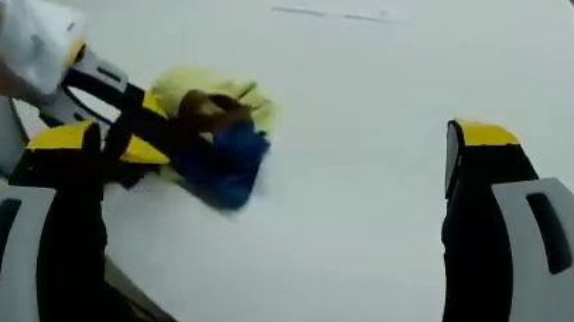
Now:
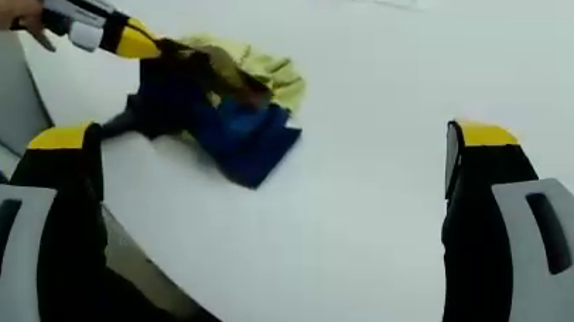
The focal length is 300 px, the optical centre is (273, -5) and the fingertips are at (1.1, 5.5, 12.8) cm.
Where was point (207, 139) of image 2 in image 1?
[184, 165]
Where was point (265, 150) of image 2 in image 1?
[243, 172]
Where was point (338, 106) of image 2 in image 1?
[311, 126]
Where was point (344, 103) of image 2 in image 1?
[316, 123]
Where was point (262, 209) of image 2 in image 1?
[245, 229]
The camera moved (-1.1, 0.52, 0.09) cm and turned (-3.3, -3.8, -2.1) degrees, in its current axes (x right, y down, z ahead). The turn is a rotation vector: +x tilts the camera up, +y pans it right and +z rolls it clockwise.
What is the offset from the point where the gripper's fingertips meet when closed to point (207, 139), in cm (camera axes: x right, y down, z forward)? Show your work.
In image 1: (184, 165)
Lens distortion: too large to triangulate
Depth ~ 26.0 cm
Right of the camera ~ -6.3 cm
Down from the camera ~ 13.9 cm
From the fingertips = (right, down, depth) - fingertips = (-6.3, 13.9, 26.0) - (1.1, 5.5, 12.8) = (-7.4, 8.4, 13.2) cm
Would the fingertips close on that exact spot? no
